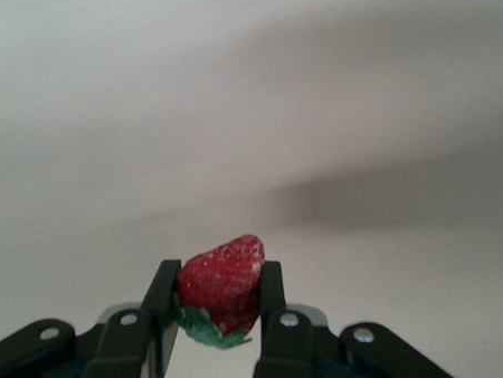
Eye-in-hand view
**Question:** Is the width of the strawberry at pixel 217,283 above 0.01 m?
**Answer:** yes

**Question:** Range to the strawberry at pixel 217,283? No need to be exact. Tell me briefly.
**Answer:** Seen from the camera, the strawberry at pixel 217,283 lies at a depth of 5 in.

